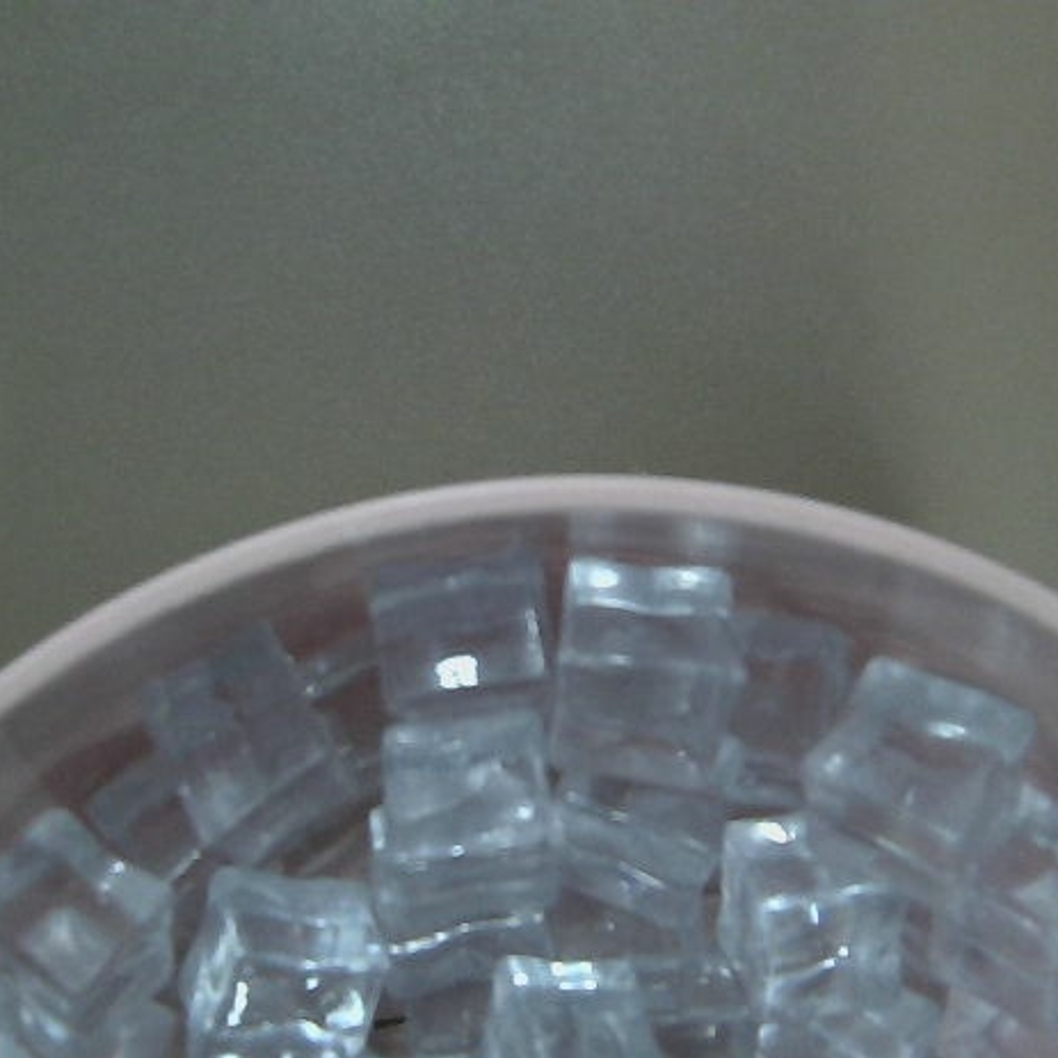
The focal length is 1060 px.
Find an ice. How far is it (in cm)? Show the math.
Location: (650, 668)
Opposite edges: (639, 781), (660, 567)
Apparent size = √((660 - 639)² + (781 - 567)²) = 215 px
Actual size ≈ 2.9 cm
Depth = focal length × actual size / apparent size = 1060 × 2.9 / 215 = 14.3 cm
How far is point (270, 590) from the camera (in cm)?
11.5
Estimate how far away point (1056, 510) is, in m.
0.206
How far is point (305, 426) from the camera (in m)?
0.202
